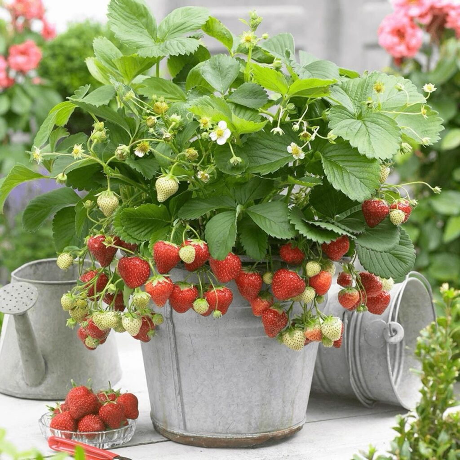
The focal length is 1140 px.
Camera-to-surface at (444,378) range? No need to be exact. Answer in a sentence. The photo places the surface at (444,378) at a depth of 3 feet.
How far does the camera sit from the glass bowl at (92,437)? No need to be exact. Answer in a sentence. The glass bowl at (92,437) appears at a camera distance of 4 feet.
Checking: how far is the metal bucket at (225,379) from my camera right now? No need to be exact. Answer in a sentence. The estimated depth of the metal bucket at (225,379) from the camera is 4 feet.
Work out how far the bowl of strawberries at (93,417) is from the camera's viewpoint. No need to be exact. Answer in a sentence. Along the camera's viewing axis, the bowl of strawberries at (93,417) is 4 feet out.
